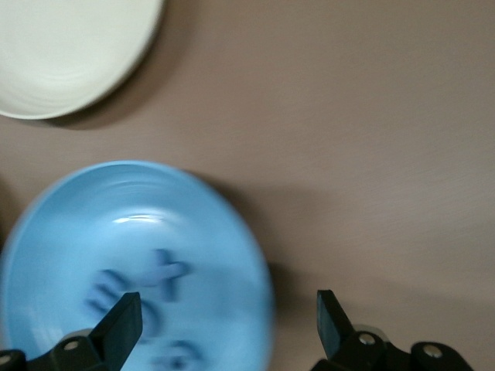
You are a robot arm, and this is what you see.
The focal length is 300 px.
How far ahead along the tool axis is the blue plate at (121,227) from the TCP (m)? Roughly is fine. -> 0.06 m
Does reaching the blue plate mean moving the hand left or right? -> Left
